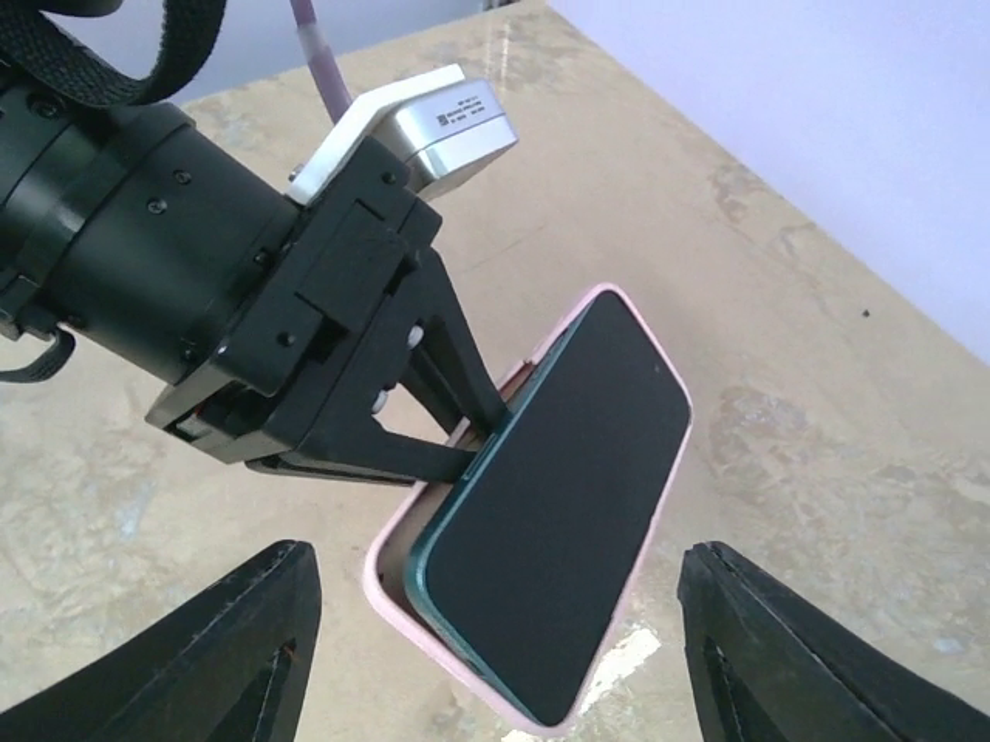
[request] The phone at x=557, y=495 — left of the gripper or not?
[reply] No.
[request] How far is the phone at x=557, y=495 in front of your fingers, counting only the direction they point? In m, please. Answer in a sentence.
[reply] The forward distance from the fingertips along the approach axis to the phone at x=557, y=495 is 0.079 m.
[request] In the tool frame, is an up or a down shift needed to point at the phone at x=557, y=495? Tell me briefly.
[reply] The gripper should go down.
